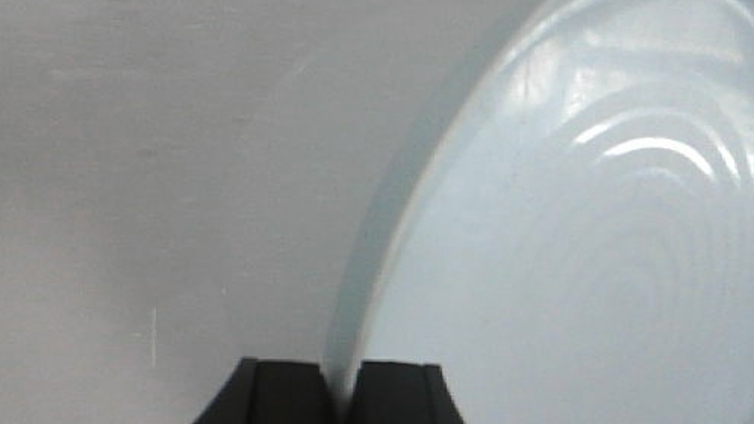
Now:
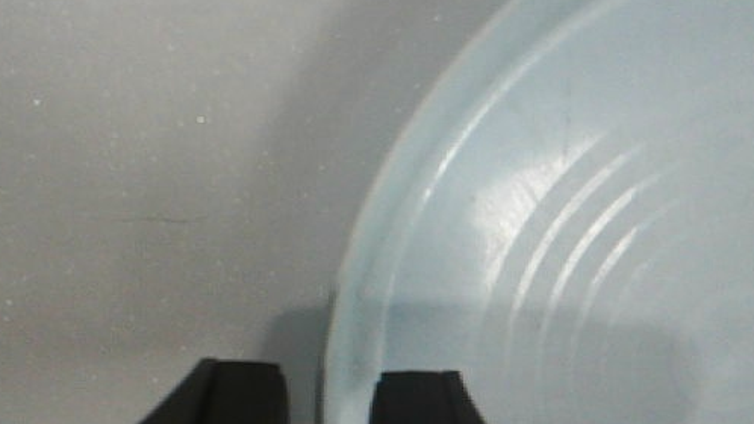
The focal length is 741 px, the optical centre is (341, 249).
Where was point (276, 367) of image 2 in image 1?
on the gripper
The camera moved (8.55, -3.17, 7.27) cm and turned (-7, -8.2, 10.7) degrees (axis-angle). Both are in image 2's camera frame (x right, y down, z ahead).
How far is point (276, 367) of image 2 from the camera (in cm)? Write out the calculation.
Match in image 1: it moves with the camera, so can't triangulate
Estimated depth ≈ 11.2 cm
